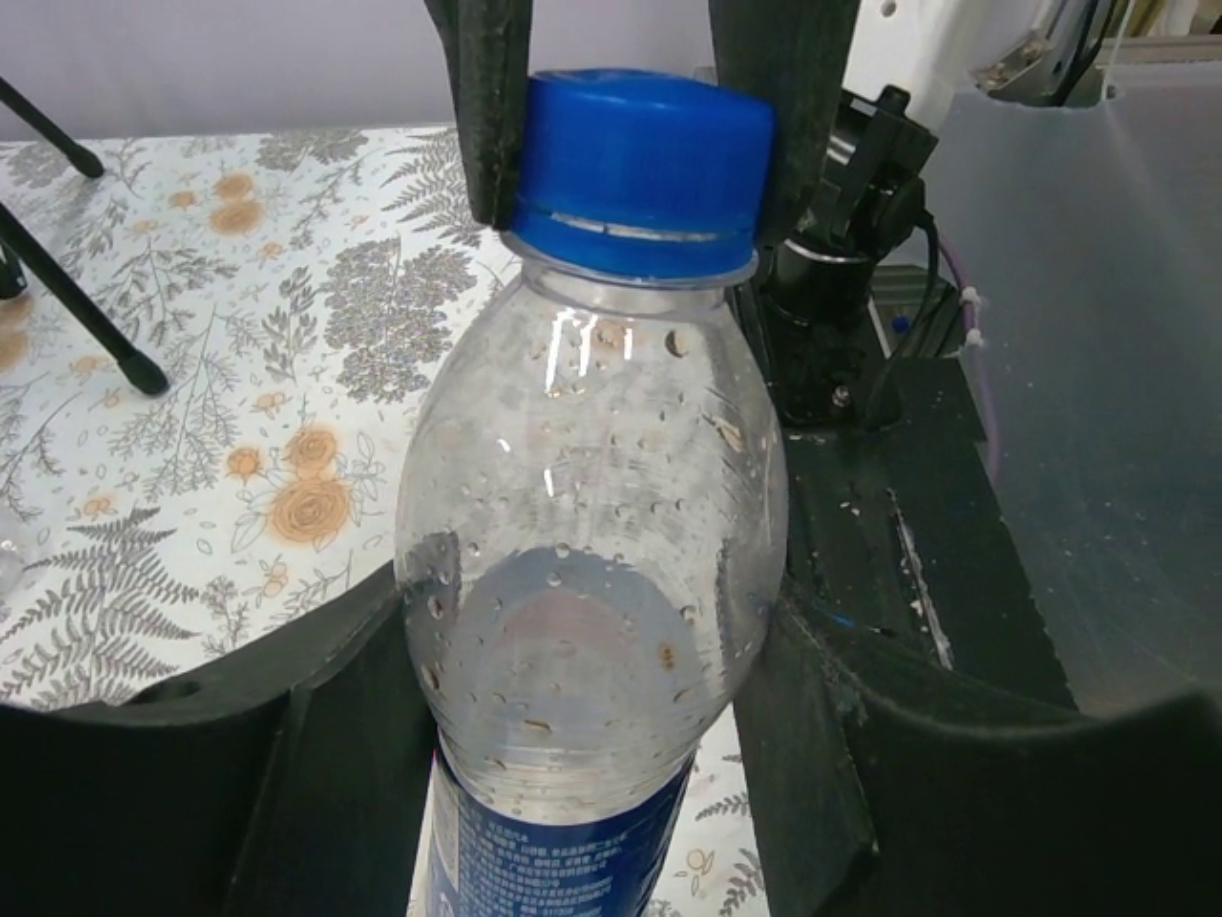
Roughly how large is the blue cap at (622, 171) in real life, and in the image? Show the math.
Actual size ≈ 2.7 cm
Edges: (521, 158), (763, 191)
Apparent size = √((763 - 521)² + (191 - 158)²) = 244 px
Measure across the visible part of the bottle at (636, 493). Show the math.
Actual size ≈ 5.6 cm
Edges: (401, 493), (785, 493)
Apparent size = 785 - 401 = 384 px
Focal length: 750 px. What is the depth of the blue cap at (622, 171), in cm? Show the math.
Distance from the camera = focal length × actual size / apparent size = 750 × 2.7 / 244 = 8.3 cm
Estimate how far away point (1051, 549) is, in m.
0.388
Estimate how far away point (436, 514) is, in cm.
10.0
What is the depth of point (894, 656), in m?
0.089
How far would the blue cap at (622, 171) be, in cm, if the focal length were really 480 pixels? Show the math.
Distance from the camera = focal length × actual size / apparent size = 480 × 2.7 / 244 = 5.3 cm
